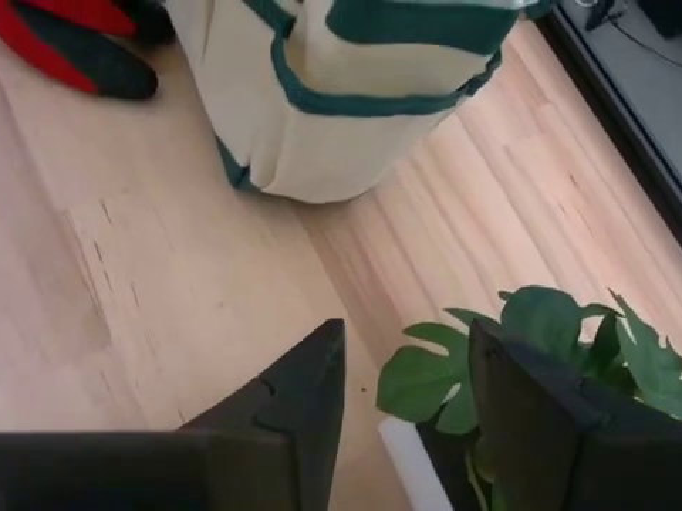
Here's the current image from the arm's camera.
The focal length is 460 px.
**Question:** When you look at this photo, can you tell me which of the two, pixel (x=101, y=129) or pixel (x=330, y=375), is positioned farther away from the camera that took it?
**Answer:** pixel (x=101, y=129)

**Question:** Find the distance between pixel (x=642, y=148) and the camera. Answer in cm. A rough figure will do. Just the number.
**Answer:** 35

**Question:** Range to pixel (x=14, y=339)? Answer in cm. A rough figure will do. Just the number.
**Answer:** 21

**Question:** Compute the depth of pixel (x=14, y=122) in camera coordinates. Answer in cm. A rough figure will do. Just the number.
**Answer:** 24

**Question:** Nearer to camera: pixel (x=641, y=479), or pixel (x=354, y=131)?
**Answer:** pixel (x=641, y=479)

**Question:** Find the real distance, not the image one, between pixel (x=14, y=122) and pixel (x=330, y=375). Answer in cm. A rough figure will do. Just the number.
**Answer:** 25

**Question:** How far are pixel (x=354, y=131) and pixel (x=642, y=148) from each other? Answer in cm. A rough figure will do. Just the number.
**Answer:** 28

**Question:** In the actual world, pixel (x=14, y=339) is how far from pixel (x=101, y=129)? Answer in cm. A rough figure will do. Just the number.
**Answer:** 11

